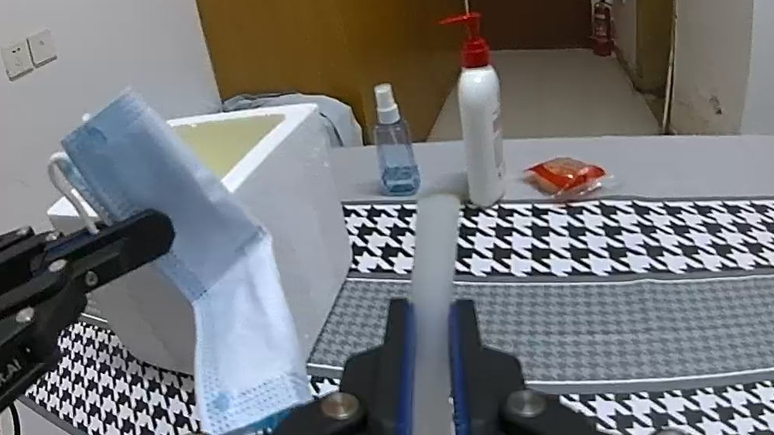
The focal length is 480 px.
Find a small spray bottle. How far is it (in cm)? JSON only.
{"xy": [392, 159], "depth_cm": 53.1}
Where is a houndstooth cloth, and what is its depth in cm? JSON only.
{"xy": [700, 306], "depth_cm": 33.1}
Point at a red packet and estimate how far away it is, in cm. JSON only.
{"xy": [566, 176], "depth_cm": 49.1}
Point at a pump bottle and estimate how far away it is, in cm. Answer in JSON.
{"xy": [481, 136], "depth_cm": 46.2}
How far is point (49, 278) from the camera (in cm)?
11.7
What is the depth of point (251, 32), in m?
1.538
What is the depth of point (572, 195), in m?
0.489
